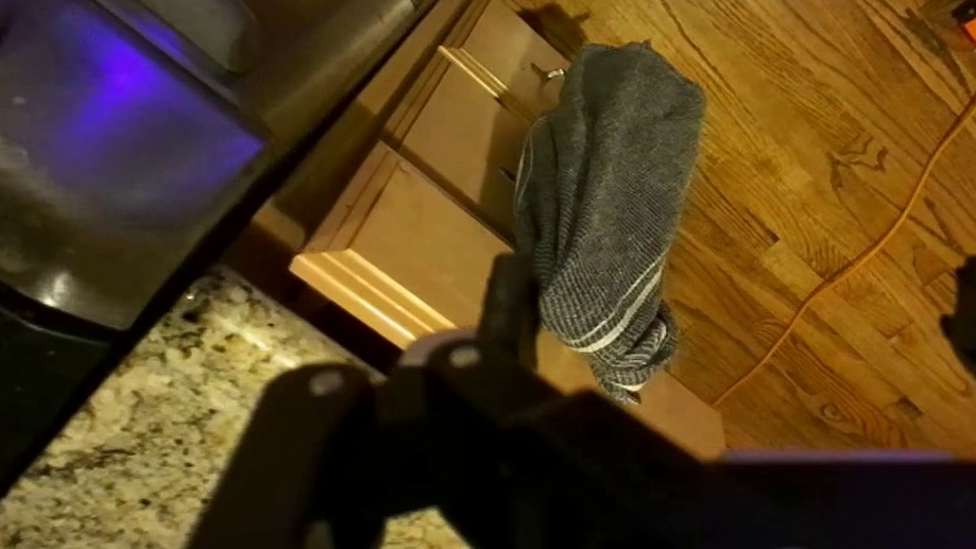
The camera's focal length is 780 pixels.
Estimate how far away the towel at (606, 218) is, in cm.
58.4
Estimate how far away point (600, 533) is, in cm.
8.4
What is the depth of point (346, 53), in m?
0.460
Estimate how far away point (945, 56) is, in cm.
121.7
